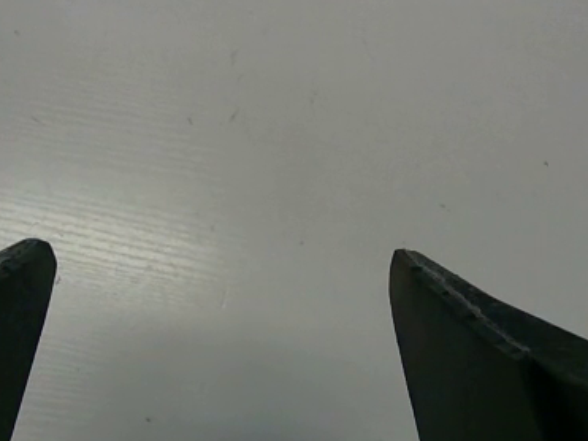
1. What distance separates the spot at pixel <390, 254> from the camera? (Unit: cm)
Around 38.2 centimeters.
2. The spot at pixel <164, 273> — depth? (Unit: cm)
Around 35.3 centimeters.
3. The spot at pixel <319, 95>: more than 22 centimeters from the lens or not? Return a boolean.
True
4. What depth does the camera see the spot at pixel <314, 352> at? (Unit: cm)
Around 36.5 centimeters.
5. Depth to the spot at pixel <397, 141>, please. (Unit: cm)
Around 39.2 centimeters.
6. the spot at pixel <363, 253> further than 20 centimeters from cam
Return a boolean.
True
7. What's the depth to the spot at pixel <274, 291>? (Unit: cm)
Around 36.4 centimeters.
